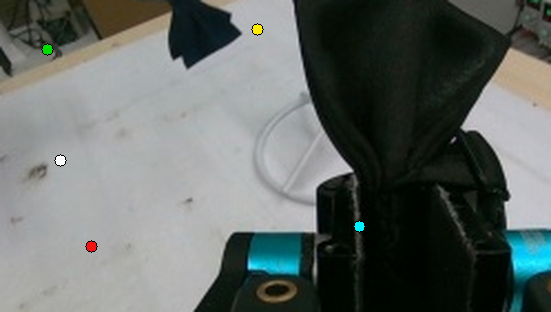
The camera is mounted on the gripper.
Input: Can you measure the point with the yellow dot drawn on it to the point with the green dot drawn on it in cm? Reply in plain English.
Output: Around 191cm.
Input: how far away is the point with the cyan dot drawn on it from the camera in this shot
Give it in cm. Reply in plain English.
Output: About 8cm from the camera.
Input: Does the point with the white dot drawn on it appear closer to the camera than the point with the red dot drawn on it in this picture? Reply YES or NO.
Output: NO
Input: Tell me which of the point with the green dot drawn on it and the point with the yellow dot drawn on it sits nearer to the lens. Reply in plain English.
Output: The point with the yellow dot drawn on it is in front.
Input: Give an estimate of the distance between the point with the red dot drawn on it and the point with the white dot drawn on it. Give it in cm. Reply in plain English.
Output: It's about 12cm.
